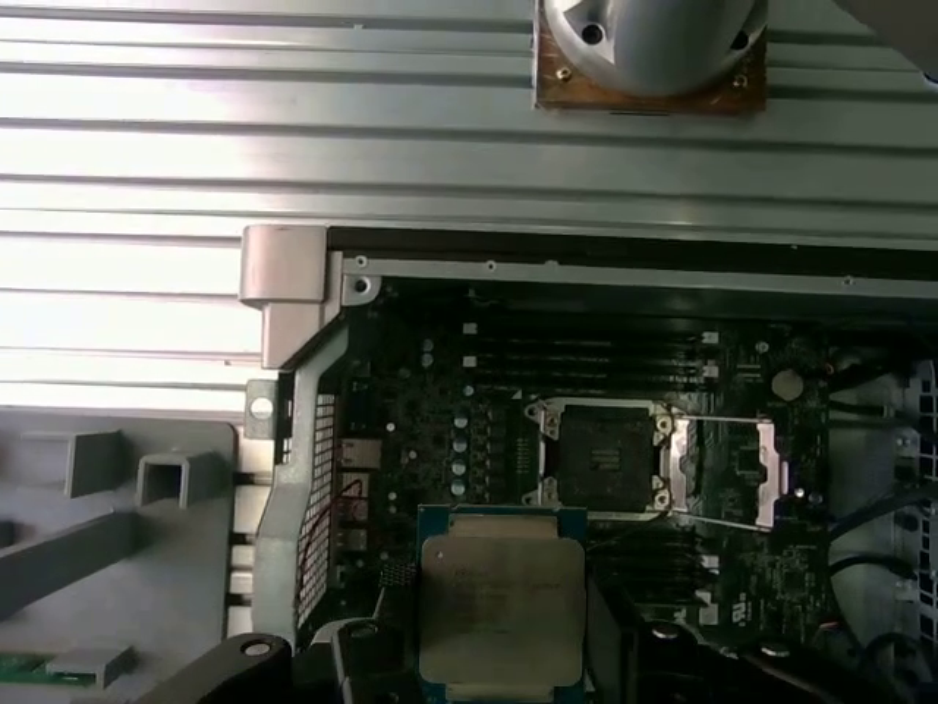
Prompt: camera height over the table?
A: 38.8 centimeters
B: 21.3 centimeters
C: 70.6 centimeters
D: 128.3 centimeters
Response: A

